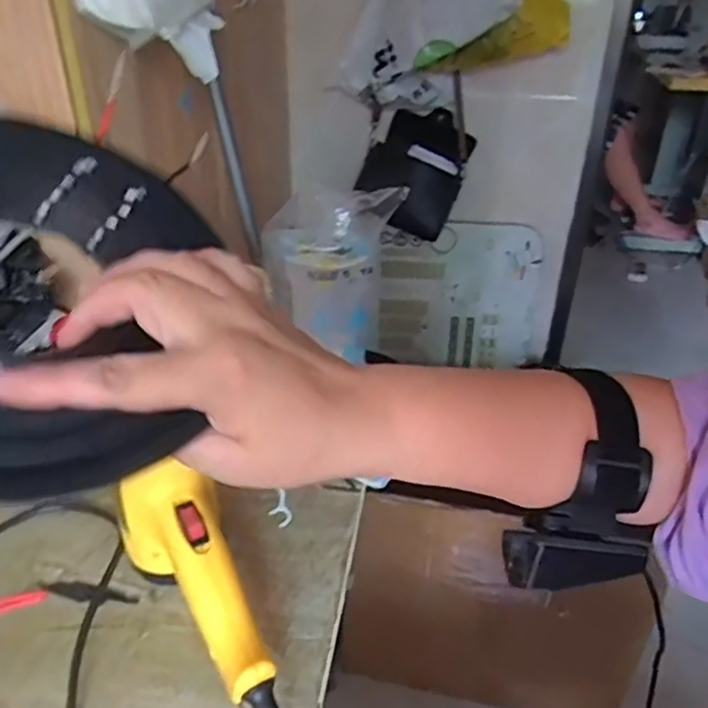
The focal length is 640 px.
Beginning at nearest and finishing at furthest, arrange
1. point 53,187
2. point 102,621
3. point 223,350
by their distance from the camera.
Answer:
point 223,350 → point 53,187 → point 102,621

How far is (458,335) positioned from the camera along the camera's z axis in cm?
155.7

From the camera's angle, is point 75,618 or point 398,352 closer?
point 75,618

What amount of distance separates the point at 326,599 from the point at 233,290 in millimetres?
310

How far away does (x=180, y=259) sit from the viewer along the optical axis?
254 millimetres

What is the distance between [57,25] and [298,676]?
2.000ft

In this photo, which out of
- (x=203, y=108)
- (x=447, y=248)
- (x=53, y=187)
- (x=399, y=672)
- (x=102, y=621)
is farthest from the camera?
(x=447, y=248)

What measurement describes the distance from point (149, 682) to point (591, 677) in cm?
87.6

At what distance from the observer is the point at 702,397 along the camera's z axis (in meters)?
0.313

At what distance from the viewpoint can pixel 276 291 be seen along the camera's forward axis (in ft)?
2.043

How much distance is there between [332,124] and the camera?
1.391m

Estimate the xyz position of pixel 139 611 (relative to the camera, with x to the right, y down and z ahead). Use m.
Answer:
(-0.160, 0.192, 0.475)

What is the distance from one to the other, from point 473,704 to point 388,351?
2.501 feet

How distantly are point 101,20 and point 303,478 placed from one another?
556 millimetres

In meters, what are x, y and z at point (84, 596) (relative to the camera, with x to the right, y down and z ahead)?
(-0.203, 0.182, 0.479)

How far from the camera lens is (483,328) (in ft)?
5.043

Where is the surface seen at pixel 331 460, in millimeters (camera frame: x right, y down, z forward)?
(-9, 43, 259)

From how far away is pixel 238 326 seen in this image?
249 millimetres

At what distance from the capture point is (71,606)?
18.51 inches

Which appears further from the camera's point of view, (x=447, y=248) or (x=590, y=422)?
(x=447, y=248)

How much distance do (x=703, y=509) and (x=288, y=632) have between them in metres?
0.299

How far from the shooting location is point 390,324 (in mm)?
1525

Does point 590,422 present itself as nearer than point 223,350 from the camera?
No
